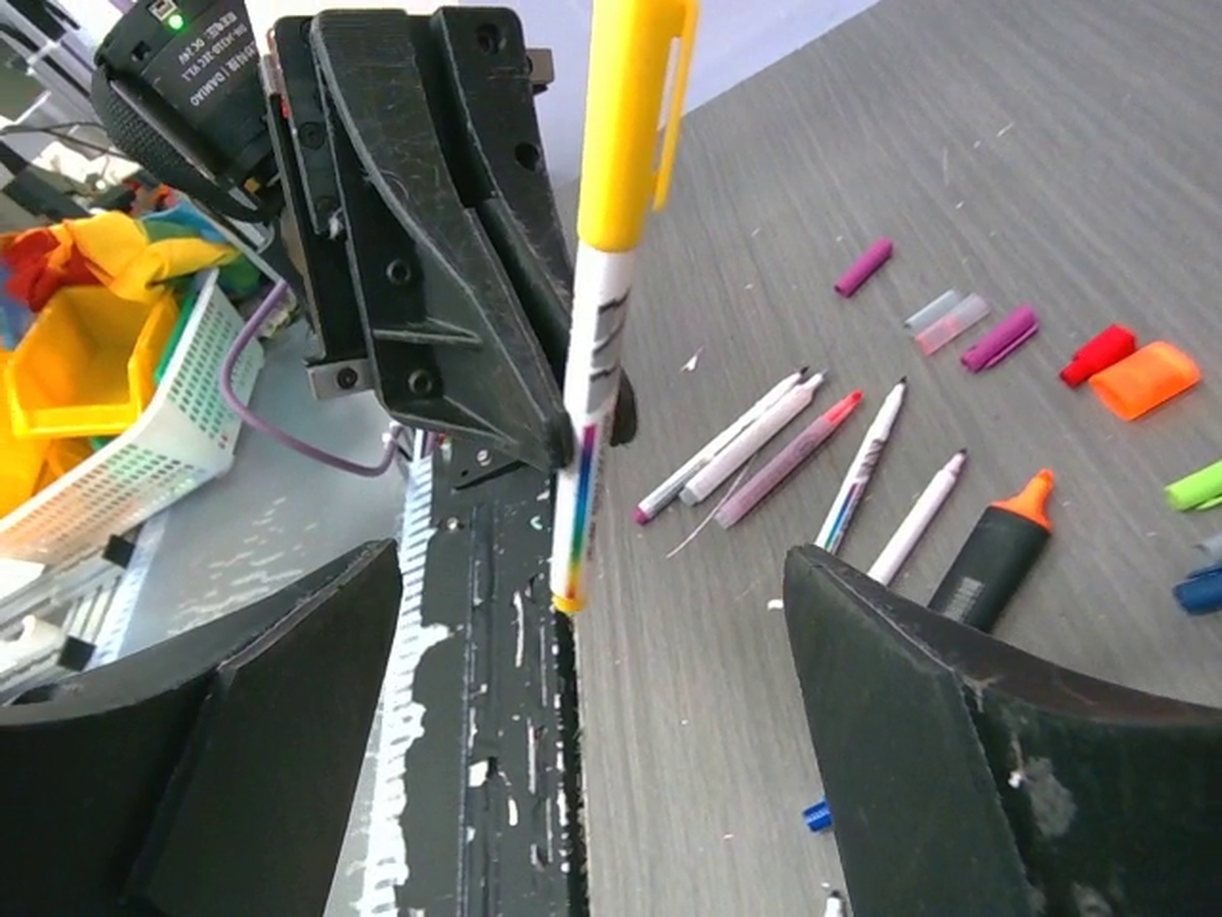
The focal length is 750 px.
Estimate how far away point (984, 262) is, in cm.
42.0
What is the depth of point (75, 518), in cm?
74.2
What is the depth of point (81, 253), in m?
0.755
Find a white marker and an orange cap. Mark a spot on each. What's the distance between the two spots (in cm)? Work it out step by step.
White marker: at (944, 482), depth ≈ 35.3 cm
Orange cap: at (1159, 371), depth ≈ 32.2 cm
Difference across the image ≈ 9.4 cm
Depth difference = 35.3 - 32.2 = 3.1 cm
Distance = sqrt(difference across the image^2 + depth difference^2) = sqrt(9.4^2 + 3.1^2) = 9.9 cm
